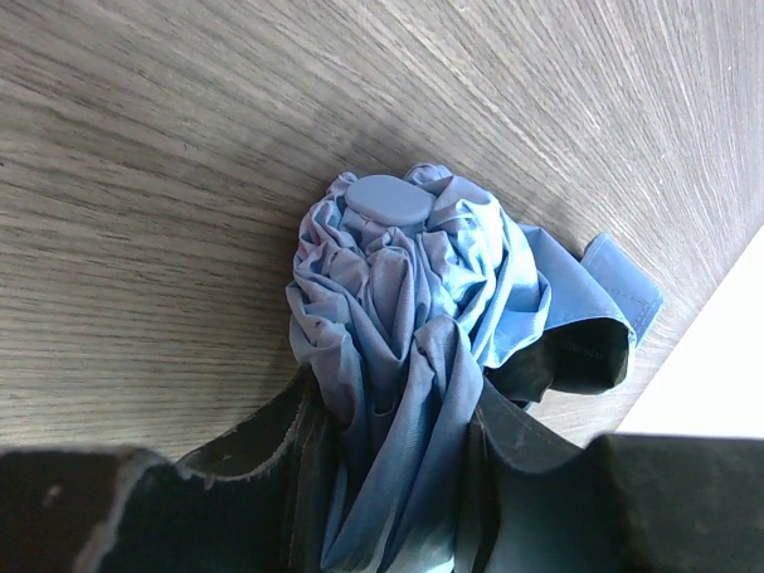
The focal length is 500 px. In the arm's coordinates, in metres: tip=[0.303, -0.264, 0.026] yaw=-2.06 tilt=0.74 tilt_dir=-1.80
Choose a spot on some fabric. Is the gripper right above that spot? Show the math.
Fabric: pixel (404, 311)
Going straight down, the gripper lands at: (355, 333)
Offset right in the image: about -0.017 m (as if seen from straight overhead; perspective puts the point's pixel right of the landing spot)
Offset up in the image: about 0.047 m
Image right, in the arm's axes = (cos(yaw), sin(yaw)) = (cos(-2.06), sin(-2.06)) = (-0.470, -0.883)
Image up, in the arm's axes = (-sin(yaw), cos(yaw)) = (0.883, -0.470)
Move = offset right * image right + offset up * image up = -0.017 * (-0.470, -0.883) + 0.047 * (0.883, -0.470) = (0.049, -0.007) m
Goal = tip + move = (0.303, -0.264) + (0.049, -0.007) = (0.352, -0.271) m
Length of the move = sqrt(0.049^2 + (-0.007)^2) = 0.049 m
Lined up (within 0.02 m)? 0.049 >= 0.02, so no
